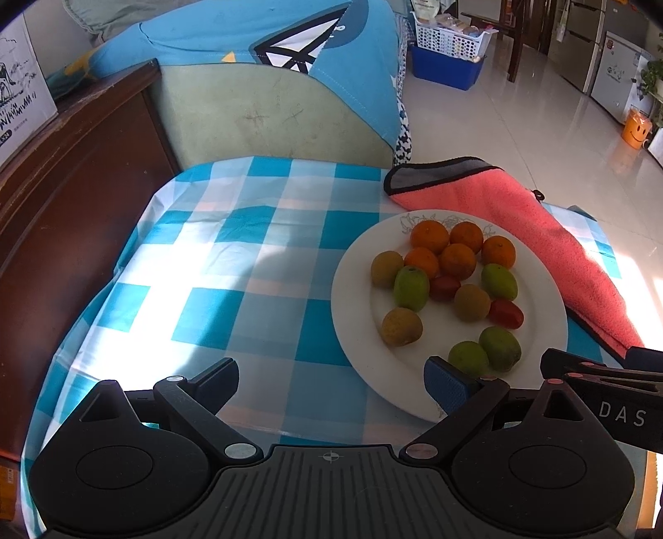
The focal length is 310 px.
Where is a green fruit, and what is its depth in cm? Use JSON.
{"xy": [410, 285], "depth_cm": 21.9}
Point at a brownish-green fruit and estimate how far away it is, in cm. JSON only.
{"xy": [401, 328], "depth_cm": 20.9}
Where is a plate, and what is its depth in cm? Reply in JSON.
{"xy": [392, 371], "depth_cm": 20.3}
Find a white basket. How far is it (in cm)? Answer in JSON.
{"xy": [447, 42], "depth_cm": 111.6}
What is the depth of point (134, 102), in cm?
26.9
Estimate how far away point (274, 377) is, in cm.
21.8
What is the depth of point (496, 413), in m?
0.076
